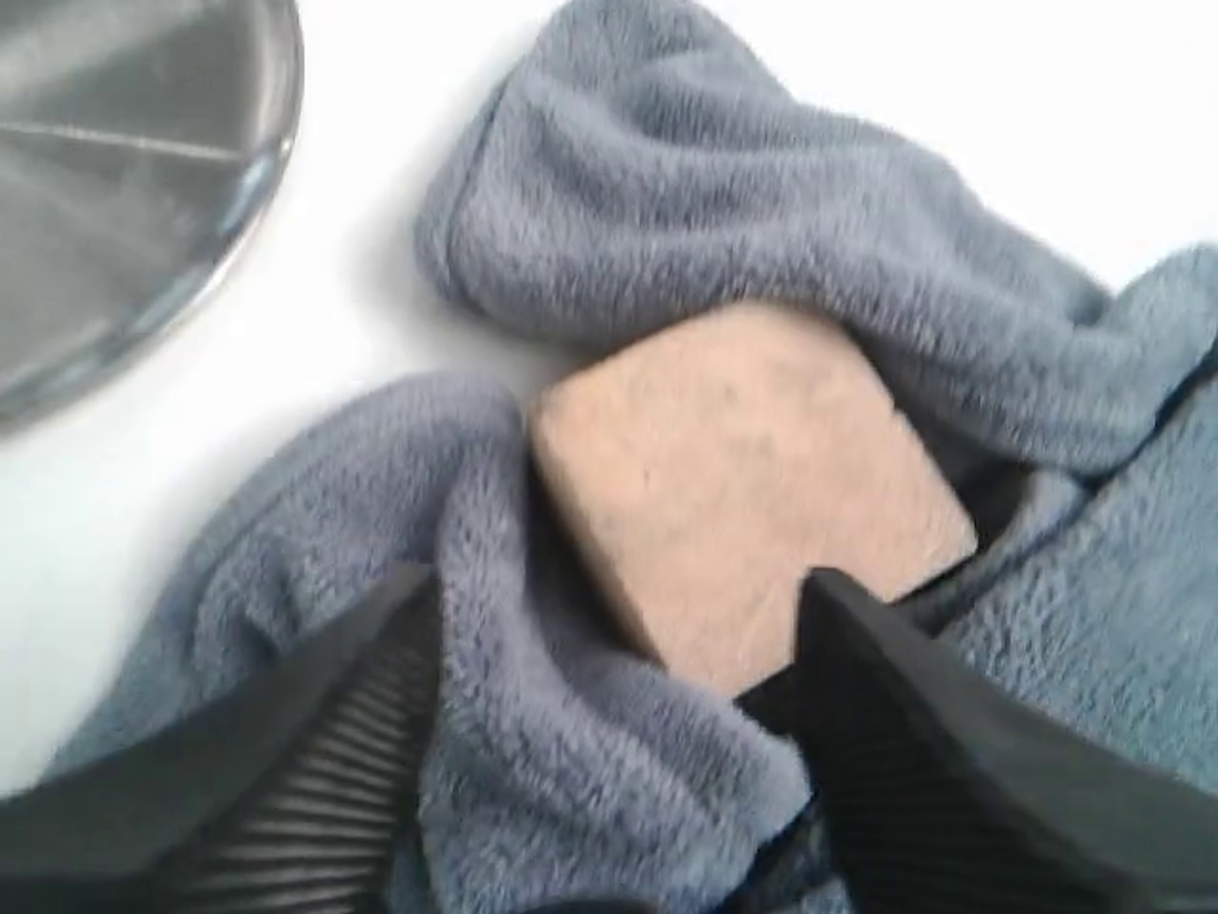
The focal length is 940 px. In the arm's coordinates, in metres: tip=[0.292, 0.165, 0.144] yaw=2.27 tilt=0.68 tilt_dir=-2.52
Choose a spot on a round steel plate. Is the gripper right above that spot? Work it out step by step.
Round steel plate: at (115, 174)
Where the gripper would land: (580, 699)
Gap right in the image ~ -0.150 m
Gap up in the image ~ 0.164 m
Image right, in the arm's axes = (cos(yaw), sin(yaw)) = (cos(2.27), sin(2.27)) = (-0.644, 0.765)
Image up, in the arm's axes = (-sin(yaw), cos(yaw)) = (-0.765, -0.644)
Move = gap right * image right + gap up * image up = -0.150 * (-0.644, 0.765) + 0.164 * (-0.765, -0.644) = (-0.029, -0.220) m
Goal = tip + move = (0.292, 0.165) + (-0.029, -0.220) = (0.263, -0.055) m
Distance to move = sqrt((-0.029)**2 + (-0.220)**2) = 0.222 m
Lined up (within 0.02 m)? 0.222 >= 0.02, so no
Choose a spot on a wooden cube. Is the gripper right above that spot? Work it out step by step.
Wooden cube: at (743, 486)
Where the gripper would land: (580, 699)
Gap right in the image ~ 0.036 m
Gap up in the image ~ 0.047 m
Image right, in the arm's axes = (cos(yaw), sin(yaw)) = (cos(2.27), sin(2.27)) = (-0.644, 0.765)
Image up, in the arm's axes = (-sin(yaw), cos(yaw)) = (-0.765, -0.644)
Move = gap right * image right + gap up * image up = 0.036 * (-0.644, 0.765) + 0.047 * (-0.765, -0.644) = (-0.059, -0.003) m
Goal = tip + move = (0.292, 0.165) + (-0.059, -0.003) = (0.233, 0.162) m
Distance to move = sqrt((-0.059)**2 + (-0.003)**2) = 0.059 m
Lined up (within 0.02 m)? 0.059 >= 0.02, so no
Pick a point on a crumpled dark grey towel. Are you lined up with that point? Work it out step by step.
Crumpled dark grey towel: at (802, 191)
Where the gripper would land: (580, 699)
Gap right in the image ~ 0.054 m
Gap up in the image ~ 0.127 m
Image right, in the arm's axes = (cos(yaw), sin(yaw)) = (cos(2.27), sin(2.27)) = (-0.644, 0.765)
Image up, in the arm's axes = (-sin(yaw), cos(yaw)) = (-0.765, -0.644)
Move = gap right * image right + gap up * image up = 0.054 * (-0.644, 0.765) + 0.127 * (-0.765, -0.644) = (-0.132, -0.040) m
Goal = tip + move = (0.292, 0.165) + (-0.132, -0.040) = (0.160, 0.125) m
Distance to move = sqrt((-0.132)**2 + (-0.040)**2) = 0.138 m
Lined up (within 0.02 m)? 0.138 >= 0.02, so no
